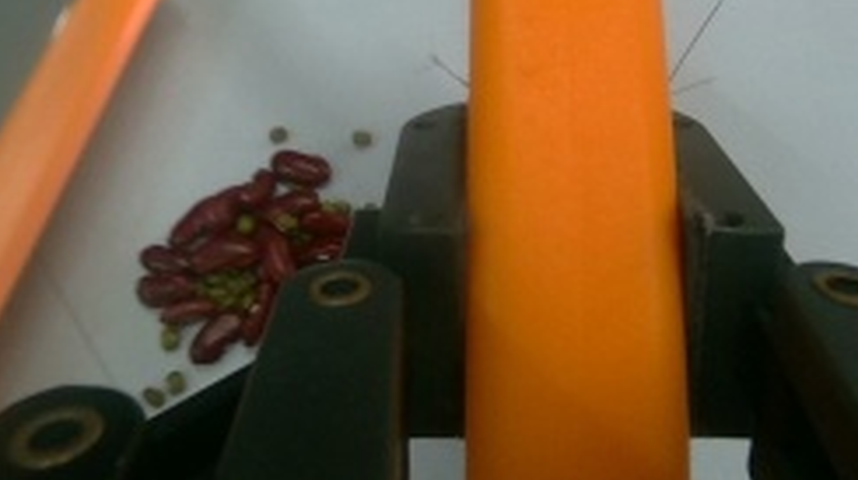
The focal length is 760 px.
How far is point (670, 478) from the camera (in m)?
0.073
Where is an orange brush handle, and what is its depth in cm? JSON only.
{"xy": [576, 432], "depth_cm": 7.4}
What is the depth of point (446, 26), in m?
0.217
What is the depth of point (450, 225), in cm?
7.9
